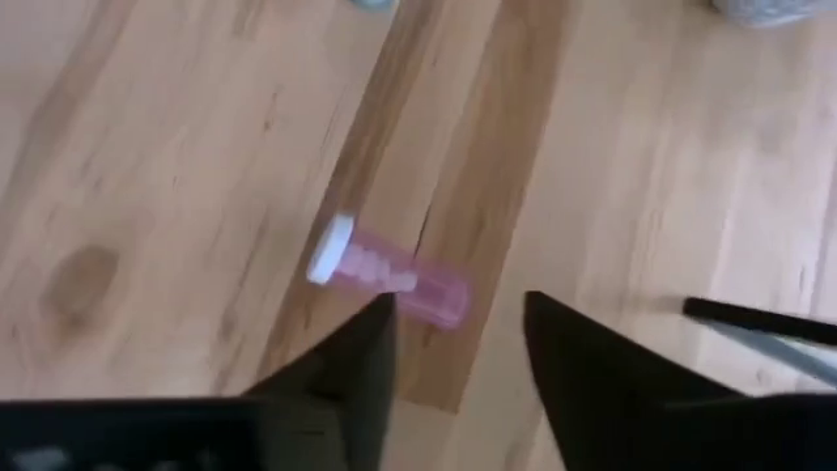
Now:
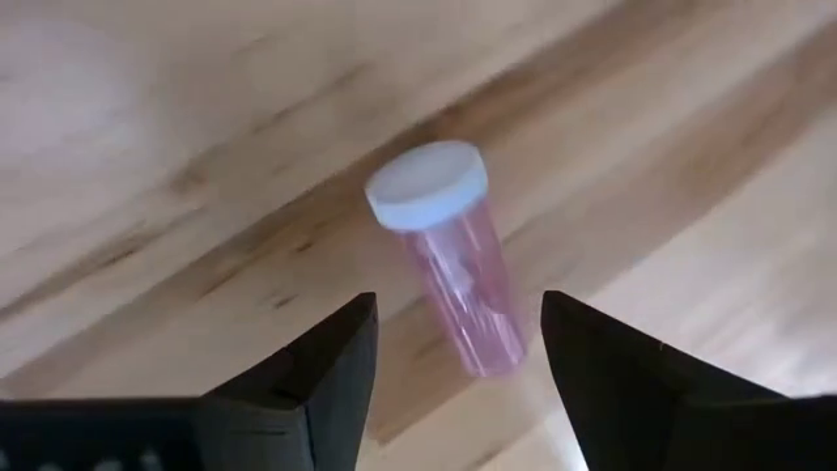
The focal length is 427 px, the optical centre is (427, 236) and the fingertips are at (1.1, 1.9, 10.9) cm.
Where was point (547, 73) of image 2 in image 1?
[359, 149]
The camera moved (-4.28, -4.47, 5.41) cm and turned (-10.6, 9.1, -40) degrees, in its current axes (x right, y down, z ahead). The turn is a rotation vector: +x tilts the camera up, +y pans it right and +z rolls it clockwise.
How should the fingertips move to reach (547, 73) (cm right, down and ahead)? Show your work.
In image 1: (359, 149)
Lens distortion: small
Corrected for the turn = (359, 149) rotated by (10.6, -9.1, 40) degrees = (394, 15)
Disparity in x = 394 - 547 = -153 px
Pixels from centre = 394 - 427 = -33 px
Depth = (focal length · move right - pixels from centre · move ahead) / disparity = (427 · (-4.28) - (-33) · 5.41) / (-153) = (-1827.56 - (-178.53)) / (-153) = -1649.03 / (-153) = 10.8 cm
Right of the camera = (x - centre x) · depth / focal length = (547 - 427) · 10.8 / 427 = 3.0 cm
Down from the camera = (y - centre y) · depth / focal length = (73 - 236) · 10.8 / 427 = -4.1 cm
Offset = (right, down, depth) - fingertips = (3.0, -4.1, 10.8) - (1.1, 1.9, 10.9) = (1.9, -6.0, -0.1) cm
Between the fingers? no
